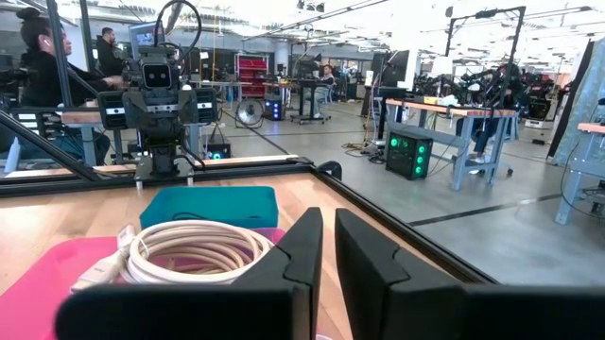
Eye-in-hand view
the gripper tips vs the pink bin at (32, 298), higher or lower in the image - Higher
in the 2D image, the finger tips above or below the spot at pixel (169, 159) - Below
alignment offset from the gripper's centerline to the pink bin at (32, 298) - Left 26.7 centimetres; down 16.4 centimetres
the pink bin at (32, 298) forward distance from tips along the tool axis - 13.2 centimetres
